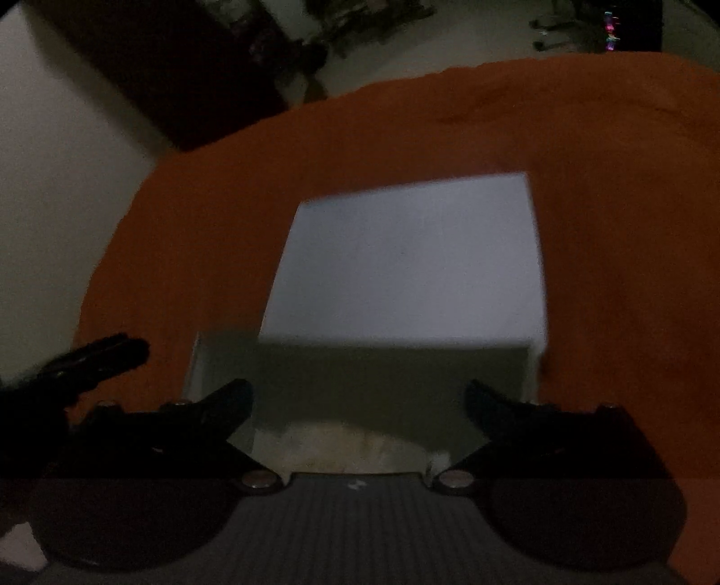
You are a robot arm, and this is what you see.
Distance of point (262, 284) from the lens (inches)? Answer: 23
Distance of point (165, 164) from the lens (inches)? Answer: 43
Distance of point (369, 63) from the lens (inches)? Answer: 70
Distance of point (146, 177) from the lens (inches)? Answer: 47
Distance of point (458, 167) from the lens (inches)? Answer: 20
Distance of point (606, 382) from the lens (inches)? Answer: 11
